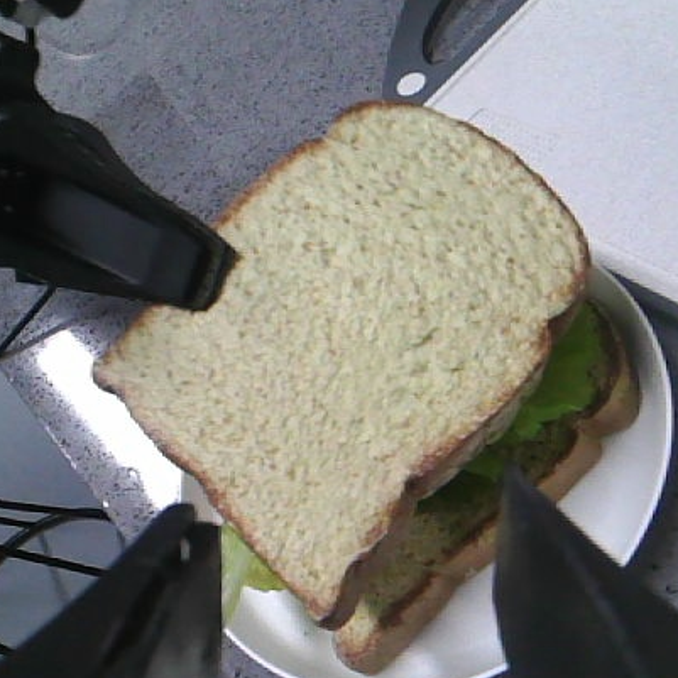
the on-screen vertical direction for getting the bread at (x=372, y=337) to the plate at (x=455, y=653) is down
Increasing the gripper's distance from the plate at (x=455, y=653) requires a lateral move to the left.
